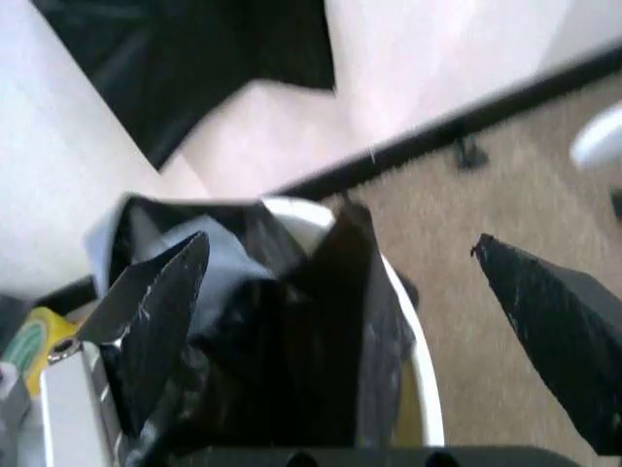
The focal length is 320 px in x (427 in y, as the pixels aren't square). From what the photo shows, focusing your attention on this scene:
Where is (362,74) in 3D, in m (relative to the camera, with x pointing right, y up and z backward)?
(0.083, 0.182, -0.473)

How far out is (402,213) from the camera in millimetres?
554

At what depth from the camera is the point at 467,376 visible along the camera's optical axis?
40.9 cm

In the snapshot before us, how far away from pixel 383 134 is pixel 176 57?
0.335 m

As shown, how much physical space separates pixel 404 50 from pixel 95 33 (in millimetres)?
389

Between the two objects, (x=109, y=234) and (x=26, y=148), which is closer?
(x=109, y=234)

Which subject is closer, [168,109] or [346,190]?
[168,109]

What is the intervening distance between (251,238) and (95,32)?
268 mm

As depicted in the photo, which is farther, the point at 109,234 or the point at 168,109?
the point at 168,109

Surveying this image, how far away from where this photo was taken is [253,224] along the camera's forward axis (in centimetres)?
23.0

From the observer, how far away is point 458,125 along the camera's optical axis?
0.566 metres

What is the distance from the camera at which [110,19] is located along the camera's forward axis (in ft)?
1.091

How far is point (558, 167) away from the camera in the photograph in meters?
0.504

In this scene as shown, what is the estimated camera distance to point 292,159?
55.0 cm

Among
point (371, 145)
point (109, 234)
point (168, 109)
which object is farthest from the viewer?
point (371, 145)

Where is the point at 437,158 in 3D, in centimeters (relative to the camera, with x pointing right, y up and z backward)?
(24.4, 10.9, -58.5)

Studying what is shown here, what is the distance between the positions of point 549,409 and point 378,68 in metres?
0.397

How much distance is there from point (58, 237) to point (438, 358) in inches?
25.70

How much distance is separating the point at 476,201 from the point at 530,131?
15.0 cm

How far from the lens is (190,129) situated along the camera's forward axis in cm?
44.5

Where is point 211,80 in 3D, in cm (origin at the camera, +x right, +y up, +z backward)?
(-12.6, 15.4, -41.8)

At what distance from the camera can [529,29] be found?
464 millimetres

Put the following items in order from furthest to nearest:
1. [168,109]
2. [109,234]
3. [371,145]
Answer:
[371,145]
[168,109]
[109,234]
